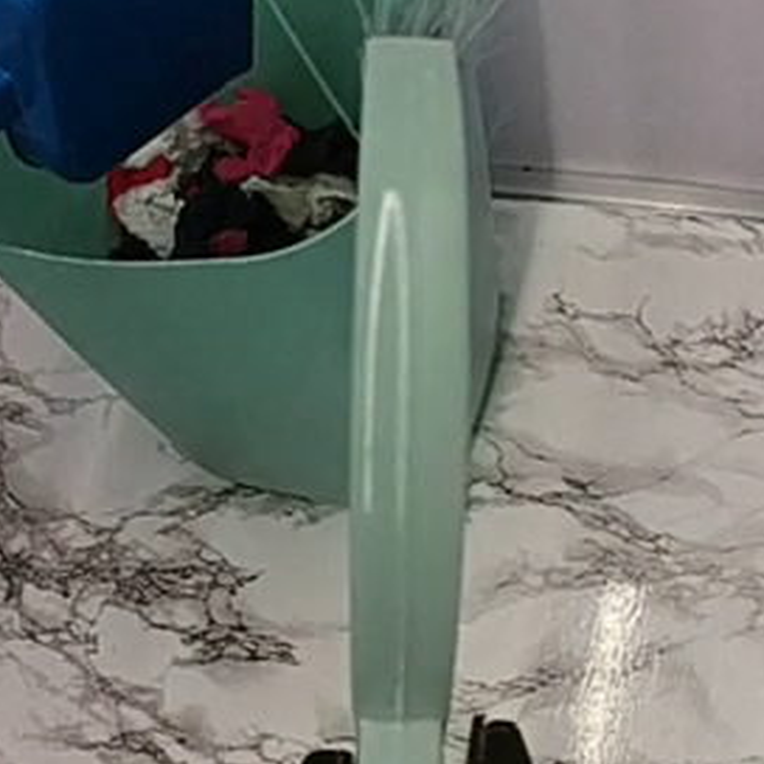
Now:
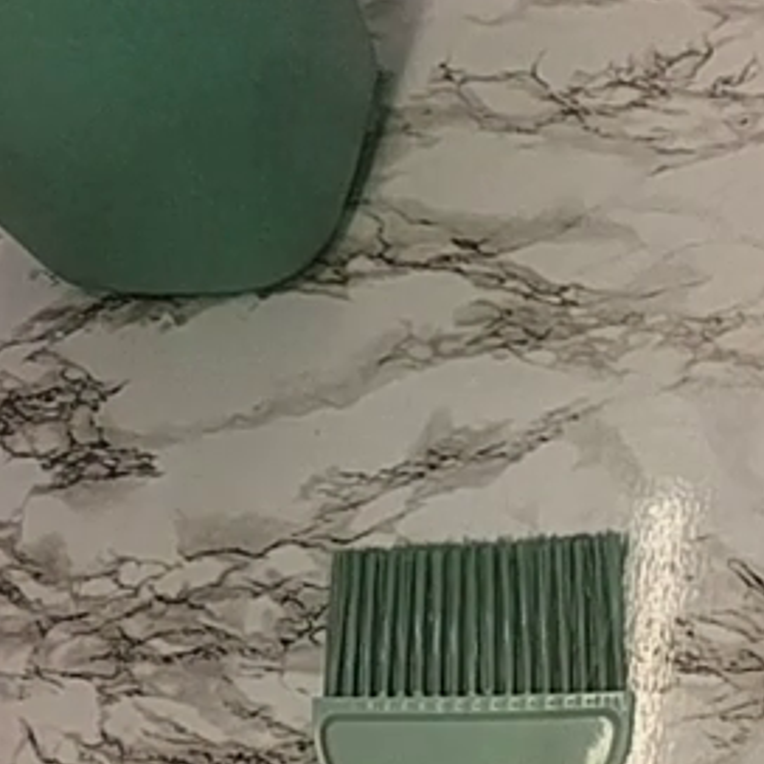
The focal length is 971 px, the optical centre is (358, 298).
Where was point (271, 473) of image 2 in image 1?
hidden
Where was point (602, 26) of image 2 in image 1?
[700, 278]
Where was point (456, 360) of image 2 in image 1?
[564, 592]
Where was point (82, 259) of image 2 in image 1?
[234, 466]
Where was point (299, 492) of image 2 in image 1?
hidden
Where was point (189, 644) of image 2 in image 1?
out of view
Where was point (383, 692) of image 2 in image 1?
out of view
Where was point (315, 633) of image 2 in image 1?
out of view
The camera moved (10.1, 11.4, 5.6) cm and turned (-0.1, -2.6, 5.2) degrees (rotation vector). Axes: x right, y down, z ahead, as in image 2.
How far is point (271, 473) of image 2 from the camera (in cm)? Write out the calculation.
In image 1: hidden, so can't triangulate
Estimated depth ≈ 42.2 cm
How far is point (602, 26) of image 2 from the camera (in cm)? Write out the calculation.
In image 1: (700, 278)
Lens distortion: too large to triangulate
Estimated depth ≈ 50.2 cm
